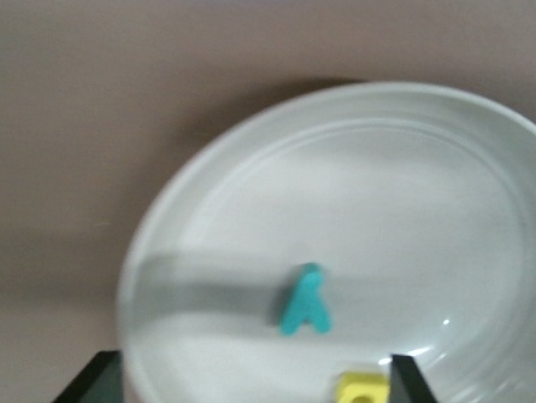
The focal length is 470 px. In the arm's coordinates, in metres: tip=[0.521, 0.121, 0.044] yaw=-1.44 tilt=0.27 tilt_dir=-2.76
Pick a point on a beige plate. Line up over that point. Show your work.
Beige plate: pixel (445, 206)
Where the gripper would land: (258, 296)
Error right in the image ≈ 0.080 m
Error up in the image ≈ 0.040 m
Image right, in the arm's axes = (cos(yaw), sin(yaw)) = (cos(-1.44), sin(-1.44)) = (0.130, -0.991)
Image up, in the arm's axes = (-sin(yaw), cos(yaw)) = (0.991, 0.130)
Move = error right × image right + error up × image up = 0.080 × (0.130, -0.991) + 0.040 × (0.991, 0.130) = (0.050, -0.074) m
New position = tip + move = (0.521, 0.121) + (0.050, -0.074) = (0.571, 0.047) m
Length of the move = √(0.050² + (-0.074)²) = 0.089 m
Already lined up (within 0.02 m)? 0.089 ≥ 0.02, so no
